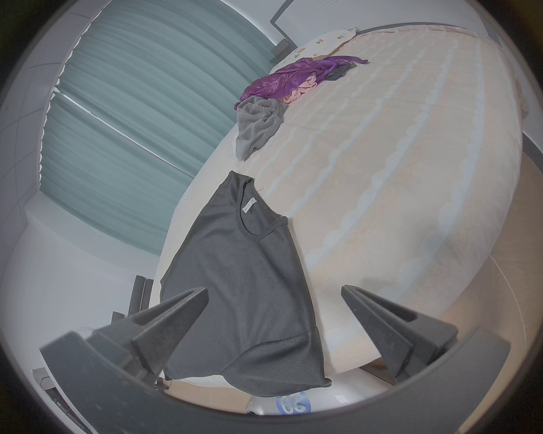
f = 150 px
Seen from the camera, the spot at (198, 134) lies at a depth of 130.6cm.
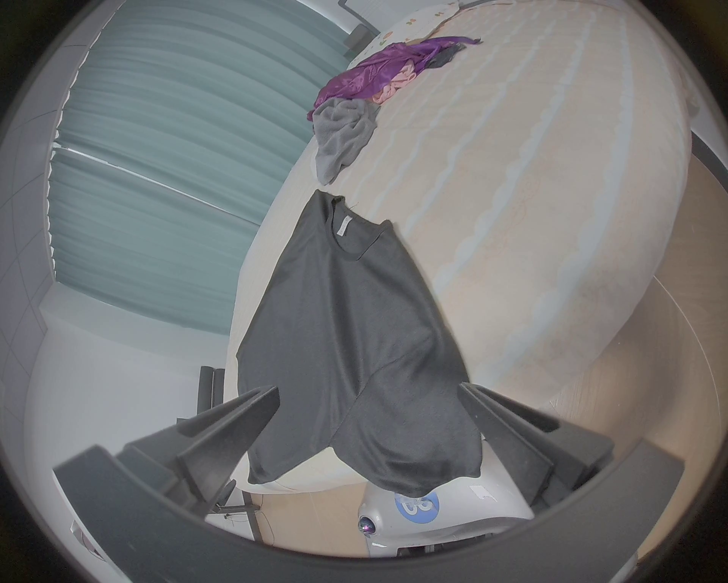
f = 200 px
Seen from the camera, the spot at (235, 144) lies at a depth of 105.6cm.
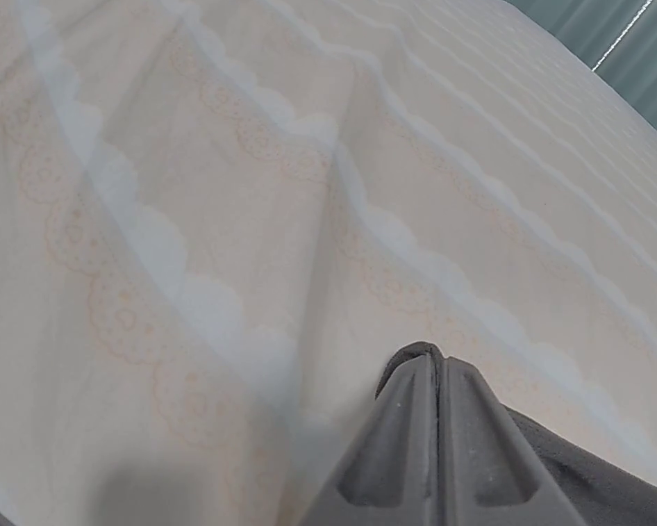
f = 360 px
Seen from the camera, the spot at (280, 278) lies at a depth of 11.2cm.
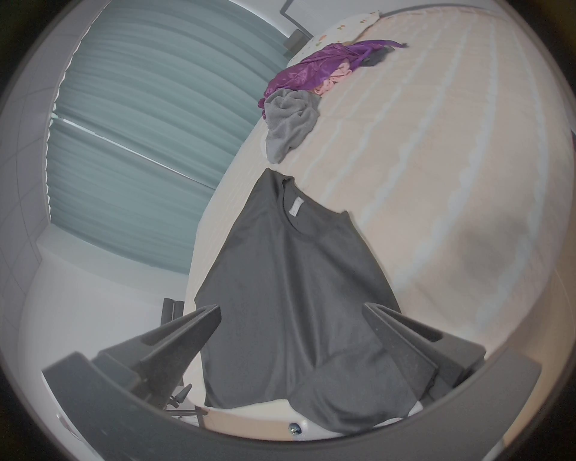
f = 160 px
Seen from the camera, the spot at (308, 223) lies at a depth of 23.1cm.
